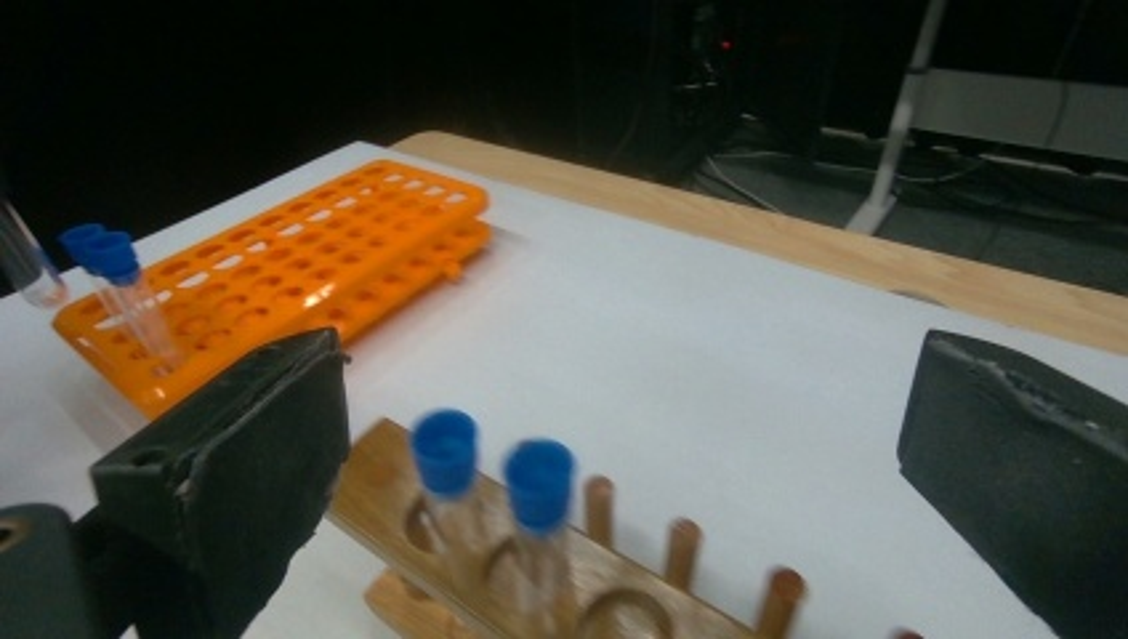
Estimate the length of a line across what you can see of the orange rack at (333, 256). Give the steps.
Physical size ≈ 24.0 cm
Edge pixels: (101, 374), (483, 192)
Size in the image = √((483 - 101)² + (374 - 192)²) = 423 px
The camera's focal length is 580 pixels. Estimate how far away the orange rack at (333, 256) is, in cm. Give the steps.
Depth = focal length · physical size / size in the image = 580 · 24.0 / 423 = 32.9 cm
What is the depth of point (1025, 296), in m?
0.38
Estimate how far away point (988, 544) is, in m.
0.07
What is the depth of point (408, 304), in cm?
38.9
